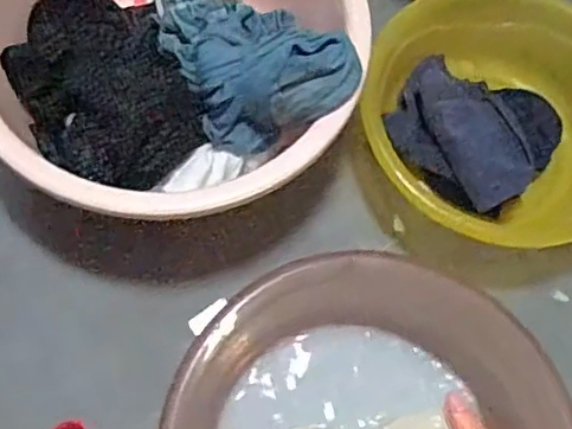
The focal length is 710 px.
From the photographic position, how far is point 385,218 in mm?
788

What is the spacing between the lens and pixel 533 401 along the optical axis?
0.637m

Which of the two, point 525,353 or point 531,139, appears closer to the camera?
point 525,353

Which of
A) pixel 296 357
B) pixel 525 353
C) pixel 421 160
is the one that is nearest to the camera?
pixel 525 353

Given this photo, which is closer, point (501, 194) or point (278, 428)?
point (278, 428)

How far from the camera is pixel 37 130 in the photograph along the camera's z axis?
2.347ft

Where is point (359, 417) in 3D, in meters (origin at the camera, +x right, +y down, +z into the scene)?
(0.070, 0.195, 0.696)

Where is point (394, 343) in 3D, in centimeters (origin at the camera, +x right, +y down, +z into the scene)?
(10.6, 12.5, 70.4)

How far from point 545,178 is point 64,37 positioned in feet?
1.696

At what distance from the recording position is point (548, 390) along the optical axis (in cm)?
62.7

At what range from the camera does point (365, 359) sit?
70.5cm

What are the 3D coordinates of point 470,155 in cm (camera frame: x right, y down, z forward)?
(19.5, -6.2, 76.1)

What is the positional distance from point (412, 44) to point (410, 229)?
19.7cm

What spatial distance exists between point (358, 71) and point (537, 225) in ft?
0.740

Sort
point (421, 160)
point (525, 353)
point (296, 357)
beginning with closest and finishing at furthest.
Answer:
point (525, 353)
point (296, 357)
point (421, 160)

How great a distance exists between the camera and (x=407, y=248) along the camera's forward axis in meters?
0.786

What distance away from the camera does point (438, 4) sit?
2.370ft

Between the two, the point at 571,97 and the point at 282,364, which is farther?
the point at 571,97

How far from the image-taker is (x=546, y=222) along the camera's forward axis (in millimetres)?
689

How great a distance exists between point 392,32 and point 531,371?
13.87 inches

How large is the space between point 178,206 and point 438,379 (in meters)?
0.299

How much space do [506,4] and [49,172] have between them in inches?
18.74

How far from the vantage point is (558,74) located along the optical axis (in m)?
0.772
